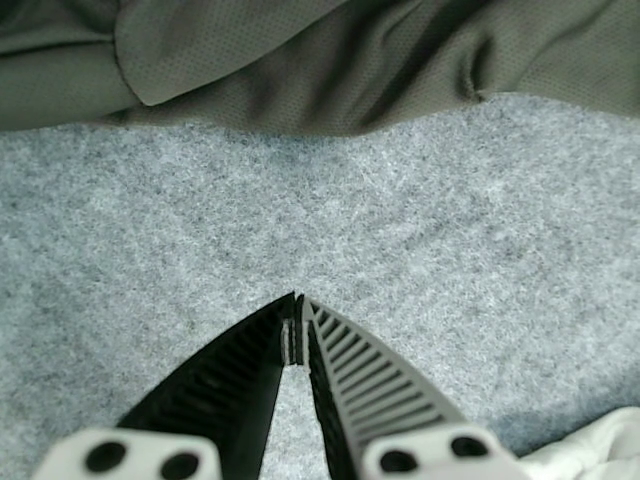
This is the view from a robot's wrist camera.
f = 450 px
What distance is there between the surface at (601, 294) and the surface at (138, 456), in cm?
~17.1 cm.
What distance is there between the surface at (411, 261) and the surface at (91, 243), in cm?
~10.9 cm.
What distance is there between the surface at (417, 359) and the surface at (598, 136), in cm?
~10.1 cm.
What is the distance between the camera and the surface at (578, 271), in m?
~0.169 m.
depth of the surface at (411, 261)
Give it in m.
~0.161 m.
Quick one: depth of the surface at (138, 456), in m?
~0.069 m.
